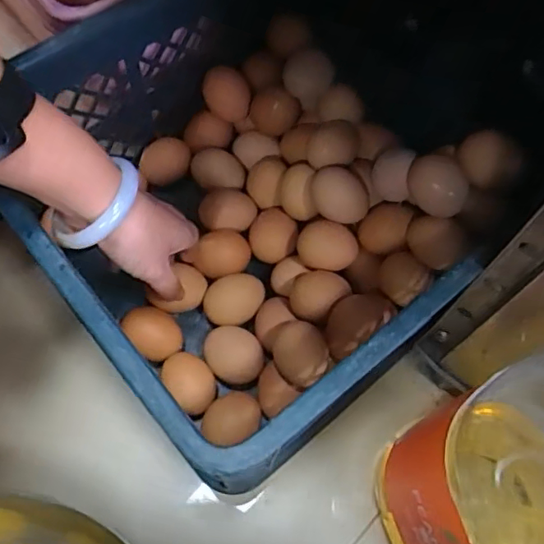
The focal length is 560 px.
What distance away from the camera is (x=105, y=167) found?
1.083 ft

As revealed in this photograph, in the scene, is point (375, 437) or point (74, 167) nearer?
point (74, 167)

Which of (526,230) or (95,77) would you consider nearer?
(526,230)

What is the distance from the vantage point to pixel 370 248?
0.476 metres

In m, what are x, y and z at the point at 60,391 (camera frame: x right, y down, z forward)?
(-0.182, 0.103, 0.480)

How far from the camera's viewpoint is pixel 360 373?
12.30 inches

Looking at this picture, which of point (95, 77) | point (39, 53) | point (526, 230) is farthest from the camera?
point (95, 77)

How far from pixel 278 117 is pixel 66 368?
0.298 meters

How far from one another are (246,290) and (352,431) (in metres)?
0.151

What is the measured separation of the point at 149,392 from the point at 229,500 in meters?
0.189

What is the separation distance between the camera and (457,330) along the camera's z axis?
0.443m

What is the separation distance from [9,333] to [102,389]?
10.3 centimetres

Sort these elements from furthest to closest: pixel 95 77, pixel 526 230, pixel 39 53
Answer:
pixel 95 77, pixel 39 53, pixel 526 230

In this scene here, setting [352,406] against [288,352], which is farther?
[352,406]

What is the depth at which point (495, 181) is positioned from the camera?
415 millimetres

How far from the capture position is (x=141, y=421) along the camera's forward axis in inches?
18.38

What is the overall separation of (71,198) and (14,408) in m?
0.242

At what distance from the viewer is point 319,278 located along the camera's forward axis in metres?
0.458

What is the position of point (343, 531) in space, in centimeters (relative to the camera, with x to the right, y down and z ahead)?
(5.7, 20.7, 44.6)

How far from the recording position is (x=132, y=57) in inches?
18.25

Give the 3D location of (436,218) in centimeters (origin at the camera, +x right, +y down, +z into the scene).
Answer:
(12.7, -4.1, 43.0)

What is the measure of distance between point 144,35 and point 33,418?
33.0 cm

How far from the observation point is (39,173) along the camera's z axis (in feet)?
0.993
